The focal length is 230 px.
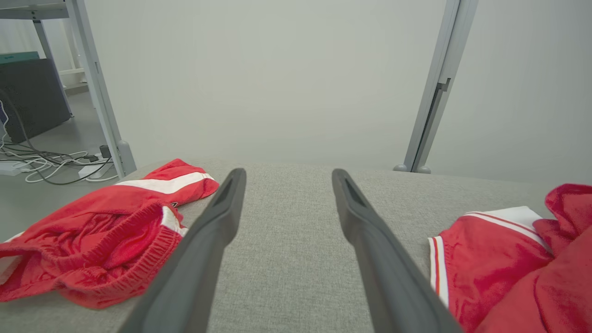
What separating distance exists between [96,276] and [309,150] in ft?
1.950

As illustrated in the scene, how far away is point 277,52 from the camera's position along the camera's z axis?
1.976 ft

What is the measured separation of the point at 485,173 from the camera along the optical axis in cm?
67.2

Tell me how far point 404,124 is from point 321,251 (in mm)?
532

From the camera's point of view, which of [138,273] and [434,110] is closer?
[138,273]

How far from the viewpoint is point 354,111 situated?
0.645m

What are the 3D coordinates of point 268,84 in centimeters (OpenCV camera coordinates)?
(-8.0, -21.9, 64.4)

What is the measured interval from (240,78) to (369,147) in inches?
17.03

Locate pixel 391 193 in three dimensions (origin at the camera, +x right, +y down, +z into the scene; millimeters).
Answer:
(145, 49, 341)

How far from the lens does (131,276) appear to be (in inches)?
6.64

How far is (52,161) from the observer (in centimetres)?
109.5

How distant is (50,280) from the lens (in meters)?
0.167

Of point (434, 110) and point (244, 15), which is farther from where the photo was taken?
point (434, 110)

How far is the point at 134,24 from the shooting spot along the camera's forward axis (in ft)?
2.016

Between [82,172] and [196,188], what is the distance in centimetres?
115.0

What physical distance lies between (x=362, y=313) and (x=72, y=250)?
0.866 feet

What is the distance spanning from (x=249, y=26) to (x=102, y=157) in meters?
1.082

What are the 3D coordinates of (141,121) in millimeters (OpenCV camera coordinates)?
(-526, -134, 757)

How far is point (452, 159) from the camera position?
2.201 feet

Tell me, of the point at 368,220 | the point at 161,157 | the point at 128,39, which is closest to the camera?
the point at 368,220

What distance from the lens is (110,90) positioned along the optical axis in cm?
71.9

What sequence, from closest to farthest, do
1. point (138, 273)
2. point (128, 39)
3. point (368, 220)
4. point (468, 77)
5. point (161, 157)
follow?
1. point (368, 220)
2. point (138, 273)
3. point (468, 77)
4. point (128, 39)
5. point (161, 157)

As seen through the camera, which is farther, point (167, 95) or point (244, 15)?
point (167, 95)
